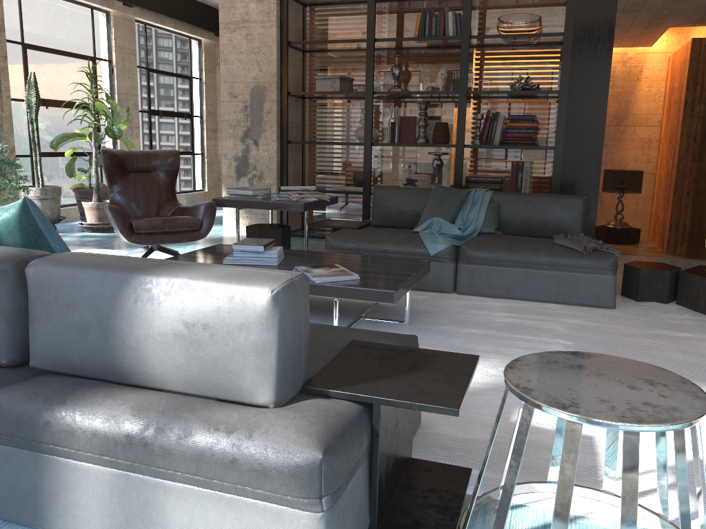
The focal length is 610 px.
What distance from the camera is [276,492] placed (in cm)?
134

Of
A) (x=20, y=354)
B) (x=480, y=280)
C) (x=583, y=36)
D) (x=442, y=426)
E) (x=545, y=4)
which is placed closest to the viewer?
(x=20, y=354)

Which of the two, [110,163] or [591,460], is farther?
[110,163]

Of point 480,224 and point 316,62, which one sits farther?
point 316,62

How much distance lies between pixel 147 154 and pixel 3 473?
4005 millimetres

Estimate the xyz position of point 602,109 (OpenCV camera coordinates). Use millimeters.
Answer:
(2272, -1407, 5559)

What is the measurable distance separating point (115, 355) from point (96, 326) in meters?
0.09

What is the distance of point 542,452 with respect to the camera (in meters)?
2.08

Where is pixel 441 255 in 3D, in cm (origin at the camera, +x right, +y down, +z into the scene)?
(62, -6, 426)

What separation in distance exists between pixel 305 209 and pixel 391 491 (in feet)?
10.5

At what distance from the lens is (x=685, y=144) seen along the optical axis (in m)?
8.66

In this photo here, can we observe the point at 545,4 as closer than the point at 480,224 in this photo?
No

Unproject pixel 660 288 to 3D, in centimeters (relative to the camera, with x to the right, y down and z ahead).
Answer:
(207, 16, 411)

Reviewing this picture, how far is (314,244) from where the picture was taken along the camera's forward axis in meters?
6.29

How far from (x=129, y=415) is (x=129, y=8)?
8.28 m

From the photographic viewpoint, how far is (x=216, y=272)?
157cm

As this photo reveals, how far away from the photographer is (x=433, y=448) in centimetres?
208

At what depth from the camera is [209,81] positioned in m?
10.5

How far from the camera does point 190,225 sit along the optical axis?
4.70 metres

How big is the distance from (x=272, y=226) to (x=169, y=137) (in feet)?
17.9

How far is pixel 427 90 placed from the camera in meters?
6.62

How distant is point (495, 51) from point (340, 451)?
228 inches

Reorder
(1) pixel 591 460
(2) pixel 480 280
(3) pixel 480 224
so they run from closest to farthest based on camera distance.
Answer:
(1) pixel 591 460 → (2) pixel 480 280 → (3) pixel 480 224
